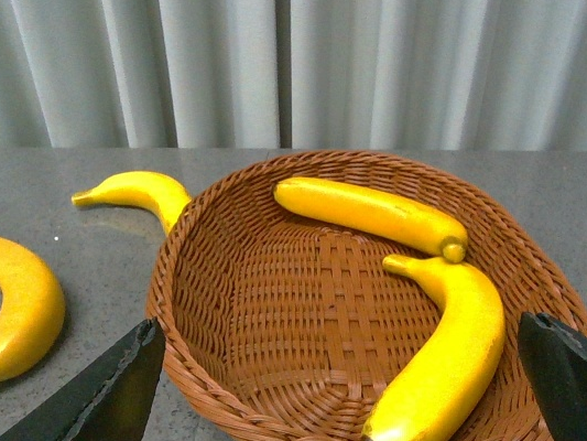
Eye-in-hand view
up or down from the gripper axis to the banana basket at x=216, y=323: Down.
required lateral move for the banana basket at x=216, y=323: Left.
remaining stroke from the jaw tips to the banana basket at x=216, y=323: 5.9 inches.
